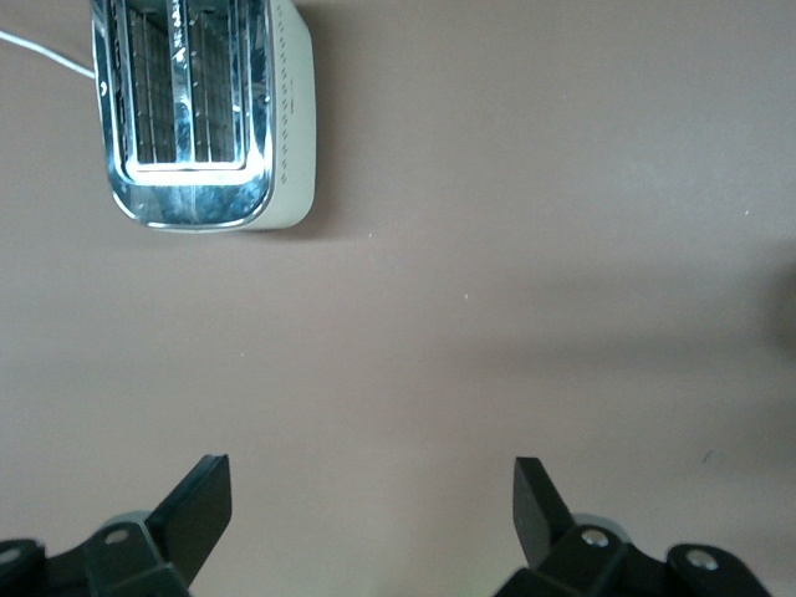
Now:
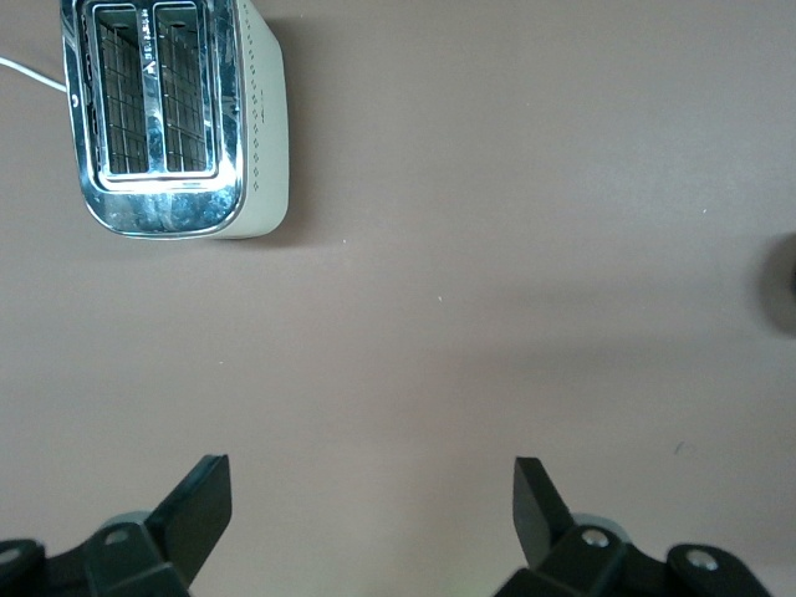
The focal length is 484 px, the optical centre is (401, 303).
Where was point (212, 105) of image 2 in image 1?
[241, 94]
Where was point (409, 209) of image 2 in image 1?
[437, 204]
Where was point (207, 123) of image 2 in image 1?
[236, 113]
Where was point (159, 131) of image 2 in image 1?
[188, 120]
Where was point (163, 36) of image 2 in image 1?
[193, 22]
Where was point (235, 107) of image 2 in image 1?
[265, 97]
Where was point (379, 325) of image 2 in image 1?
[403, 321]
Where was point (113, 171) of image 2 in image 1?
[140, 160]
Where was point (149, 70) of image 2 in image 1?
[179, 57]
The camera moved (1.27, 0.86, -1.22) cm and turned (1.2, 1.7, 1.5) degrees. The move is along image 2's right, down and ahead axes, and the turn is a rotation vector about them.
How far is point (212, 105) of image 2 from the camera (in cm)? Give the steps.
In image 1: (241, 94)
Lens distortion: small
With the camera's turn undone = (241, 94) rotated by (-1.2, -1.7, -1.5) degrees = (221, 108)
Disparity in x = 221 − 212 = 9 px, too small to triangulate
Depth ≈ 41.5 cm
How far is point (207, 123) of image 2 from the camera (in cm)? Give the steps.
In image 1: (236, 113)
Lens distortion: small
With the camera's turn undone = (236, 113) rotated by (-1.2, -1.7, -1.5) degrees = (216, 127)
Disparity in x = 216 − 207 = 9 px, too small to triangulate
Depth ≈ 41.7 cm
